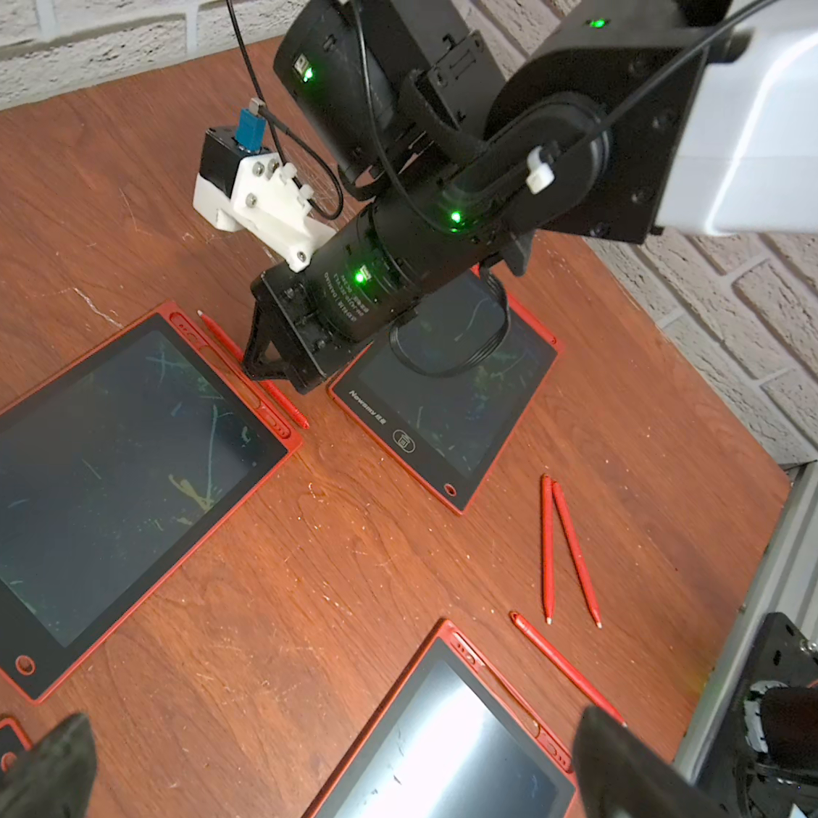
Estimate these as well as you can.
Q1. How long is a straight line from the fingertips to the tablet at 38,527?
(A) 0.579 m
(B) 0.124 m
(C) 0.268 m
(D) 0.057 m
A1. C

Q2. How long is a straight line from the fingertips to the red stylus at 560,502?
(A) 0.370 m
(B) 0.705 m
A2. A

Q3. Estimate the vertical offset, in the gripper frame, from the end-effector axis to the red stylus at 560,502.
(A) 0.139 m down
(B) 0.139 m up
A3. A

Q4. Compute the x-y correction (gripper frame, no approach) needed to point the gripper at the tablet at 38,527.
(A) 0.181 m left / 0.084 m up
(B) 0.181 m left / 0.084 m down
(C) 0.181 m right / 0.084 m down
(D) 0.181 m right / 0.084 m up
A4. B

